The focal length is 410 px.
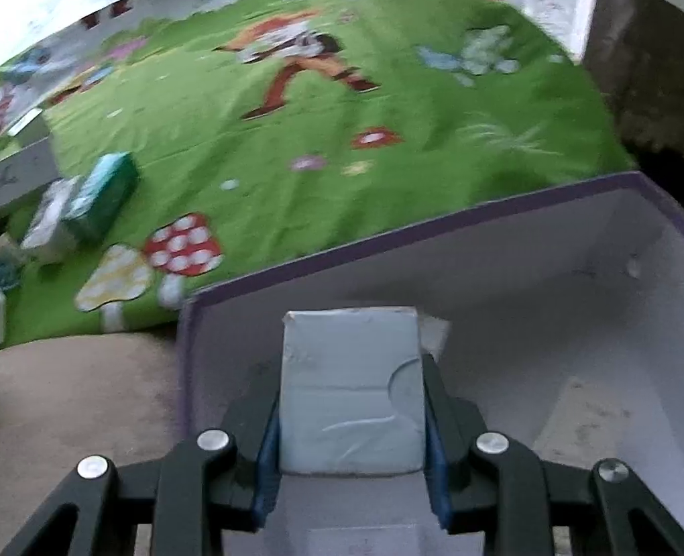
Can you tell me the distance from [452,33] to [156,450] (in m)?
0.390

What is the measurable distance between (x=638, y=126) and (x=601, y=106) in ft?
2.863

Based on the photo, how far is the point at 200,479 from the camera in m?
0.067

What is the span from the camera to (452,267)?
0.250 m

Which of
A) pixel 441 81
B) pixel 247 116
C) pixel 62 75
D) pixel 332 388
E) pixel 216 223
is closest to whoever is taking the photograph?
pixel 332 388

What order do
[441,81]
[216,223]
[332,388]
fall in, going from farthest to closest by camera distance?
[441,81], [216,223], [332,388]

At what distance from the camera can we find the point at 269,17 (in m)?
0.462

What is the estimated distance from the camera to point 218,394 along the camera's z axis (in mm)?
211

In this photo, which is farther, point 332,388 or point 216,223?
point 216,223

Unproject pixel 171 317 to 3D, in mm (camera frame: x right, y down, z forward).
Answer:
(-102, 24, 233)

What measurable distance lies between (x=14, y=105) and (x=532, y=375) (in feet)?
2.646

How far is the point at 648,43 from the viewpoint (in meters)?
0.633

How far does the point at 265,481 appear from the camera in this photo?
0.073 m

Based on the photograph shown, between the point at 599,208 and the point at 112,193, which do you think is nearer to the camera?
the point at 599,208

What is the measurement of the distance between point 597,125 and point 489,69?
0.340ft

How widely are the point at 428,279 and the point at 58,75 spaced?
679 mm

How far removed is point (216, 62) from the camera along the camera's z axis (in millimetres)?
401

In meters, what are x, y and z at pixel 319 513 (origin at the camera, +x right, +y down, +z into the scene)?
(-0.014, 0.142, 0.220)

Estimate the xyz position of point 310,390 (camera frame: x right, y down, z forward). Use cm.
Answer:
(-0.7, 2.5, 9.0)

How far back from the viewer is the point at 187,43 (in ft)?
1.524

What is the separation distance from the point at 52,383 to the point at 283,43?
392 mm

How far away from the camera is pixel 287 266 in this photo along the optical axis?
0.217 meters

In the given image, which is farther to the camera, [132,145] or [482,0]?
[132,145]
